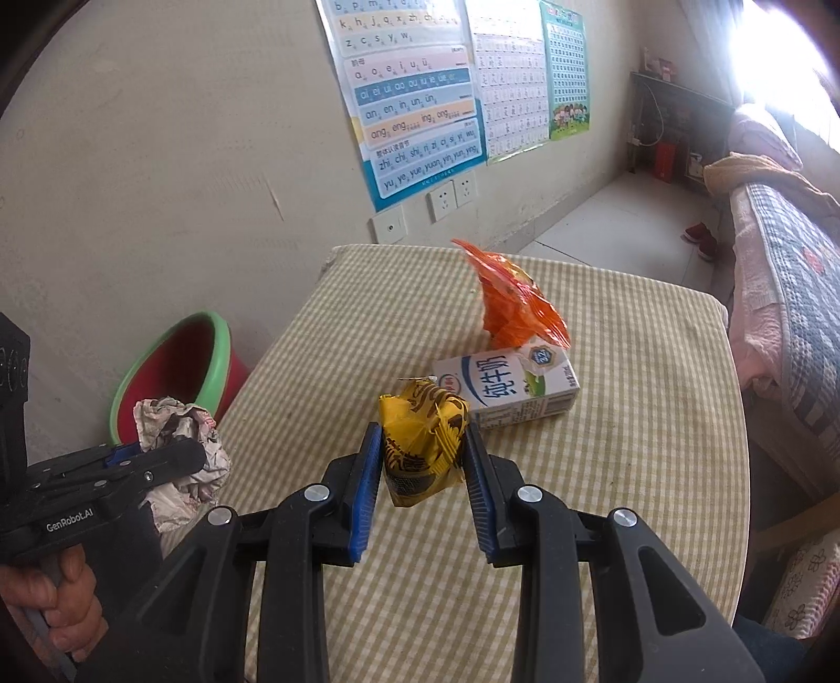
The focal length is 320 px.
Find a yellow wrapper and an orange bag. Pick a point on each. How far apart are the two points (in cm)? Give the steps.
Yellow wrapper: pixel (423, 447), depth ≈ 10.3 cm
Orange bag: pixel (515, 305), depth ≈ 21.3 cm
Offset in the image plane ≈ 9.0 cm
Depth offset = 21.3 − 10.3 = 11.0 cm
Total distance = √(offset in the image plane² + depth offset²) = √(9.0² + 11.0²) = 14.2 cm
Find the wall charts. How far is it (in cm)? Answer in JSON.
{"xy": [415, 105], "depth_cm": 55.6}
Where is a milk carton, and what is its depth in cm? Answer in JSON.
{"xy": [510, 389], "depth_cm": 23.2}
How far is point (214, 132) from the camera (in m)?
0.346
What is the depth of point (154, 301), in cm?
41.8
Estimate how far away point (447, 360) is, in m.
0.258
